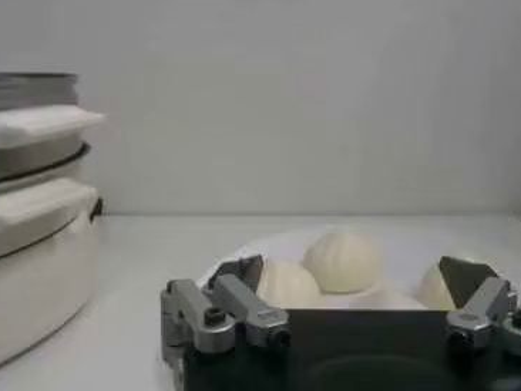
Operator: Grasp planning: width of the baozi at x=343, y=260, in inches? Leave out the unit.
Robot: 3
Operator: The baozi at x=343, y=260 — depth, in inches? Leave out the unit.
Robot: 17
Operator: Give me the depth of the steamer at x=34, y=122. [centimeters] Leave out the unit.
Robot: 31
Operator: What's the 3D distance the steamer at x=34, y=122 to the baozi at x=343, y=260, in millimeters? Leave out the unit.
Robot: 269
